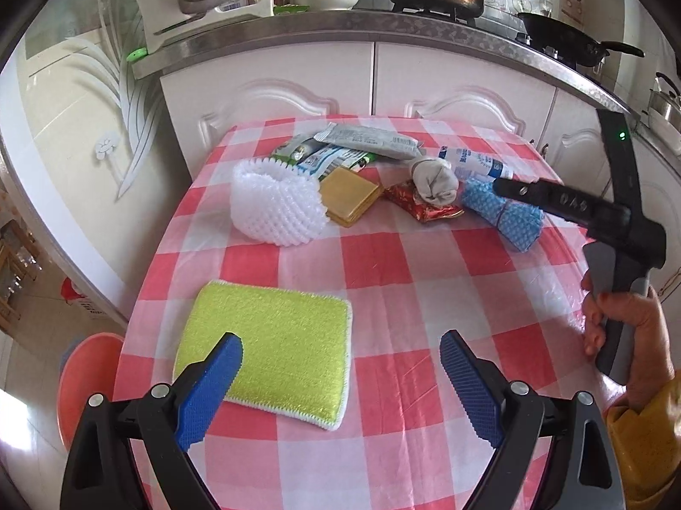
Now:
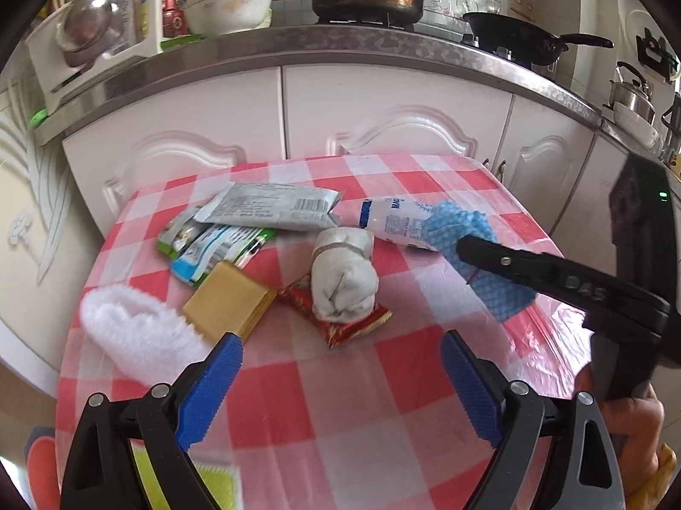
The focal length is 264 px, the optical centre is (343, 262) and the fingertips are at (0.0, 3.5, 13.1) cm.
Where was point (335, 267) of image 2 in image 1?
[434, 165]
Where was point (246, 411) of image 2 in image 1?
[360, 261]
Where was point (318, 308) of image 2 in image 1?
[419, 193]
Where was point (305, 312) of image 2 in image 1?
[405, 202]
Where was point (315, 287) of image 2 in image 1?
[418, 178]
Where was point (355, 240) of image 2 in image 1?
[441, 161]
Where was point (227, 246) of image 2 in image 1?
[342, 159]
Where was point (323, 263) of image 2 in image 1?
[424, 165]
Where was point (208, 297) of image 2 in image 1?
[331, 186]
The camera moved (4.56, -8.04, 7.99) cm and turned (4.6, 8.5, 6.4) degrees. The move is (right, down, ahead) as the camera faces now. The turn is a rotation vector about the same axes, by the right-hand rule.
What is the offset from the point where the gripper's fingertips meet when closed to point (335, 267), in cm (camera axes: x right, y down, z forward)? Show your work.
In image 1: (434, 165)
Lens distortion: too large to triangulate
Depth ≈ 16.1 cm
Right of the camera = (x - centre x) · depth / focal length = (335 - 343) · 16.1 / 264 = -0.5 cm
Down from the camera = (y - centre y) · depth / focal length = (267 - 262) · 16.1 / 264 = 0.3 cm
From the fingertips = (right, down, depth) - fingertips = (-0.5, 0.3, 16.1) - (0.0, 3.5, 13.1) = (-0.5, -3.2, 3.0) cm
Between the fingers? no
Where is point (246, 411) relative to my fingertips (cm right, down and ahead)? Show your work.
In image 1: (360, 261)
Lens distortion: too large to triangulate
Depth ≈ 14.5 cm
Right of the camera ≈ -6.4 cm
Down from the camera ≈ 9.8 cm
From the fingertips = (right, down, depth) - fingertips = (-6.4, 9.8, 14.5) - (0.0, 3.5, 13.1) = (-6.4, 6.3, 1.4) cm
Between the fingers? no
